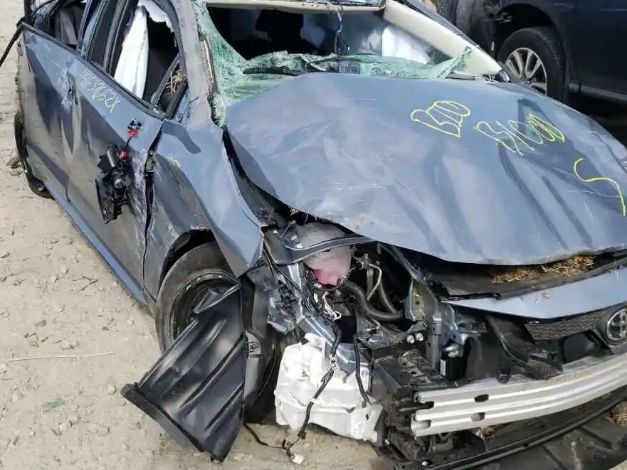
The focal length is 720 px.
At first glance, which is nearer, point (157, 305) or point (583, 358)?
point (583, 358)

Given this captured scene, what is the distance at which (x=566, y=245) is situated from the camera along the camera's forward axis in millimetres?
2477

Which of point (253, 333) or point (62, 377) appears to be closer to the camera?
point (253, 333)

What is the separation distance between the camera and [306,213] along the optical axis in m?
2.53

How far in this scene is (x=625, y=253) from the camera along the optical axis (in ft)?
8.68

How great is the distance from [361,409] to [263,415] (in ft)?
1.84

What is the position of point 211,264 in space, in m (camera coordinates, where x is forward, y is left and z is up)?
(2.74, 0.39, -0.11)

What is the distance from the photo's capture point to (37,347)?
3.50m

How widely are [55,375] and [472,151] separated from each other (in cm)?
210

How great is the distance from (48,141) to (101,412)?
187cm

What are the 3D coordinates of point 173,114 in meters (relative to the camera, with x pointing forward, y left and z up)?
(3.03, 0.59, 0.51)

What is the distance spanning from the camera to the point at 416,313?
244 cm

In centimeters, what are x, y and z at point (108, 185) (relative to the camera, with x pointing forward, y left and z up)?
(317, 90, 22)

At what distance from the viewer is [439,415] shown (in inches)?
86.7

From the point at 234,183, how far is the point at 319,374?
757mm

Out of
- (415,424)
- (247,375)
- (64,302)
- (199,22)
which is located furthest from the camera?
(64,302)

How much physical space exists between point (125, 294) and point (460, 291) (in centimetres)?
219

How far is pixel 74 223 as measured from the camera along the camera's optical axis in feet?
14.7

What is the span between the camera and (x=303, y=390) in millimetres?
2430

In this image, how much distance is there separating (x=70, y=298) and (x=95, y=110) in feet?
3.56

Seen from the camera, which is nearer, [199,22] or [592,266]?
[592,266]

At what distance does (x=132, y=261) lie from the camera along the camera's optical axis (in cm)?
329

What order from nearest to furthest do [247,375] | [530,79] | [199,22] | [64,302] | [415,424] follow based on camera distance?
[415,424] → [247,375] → [199,22] → [64,302] → [530,79]
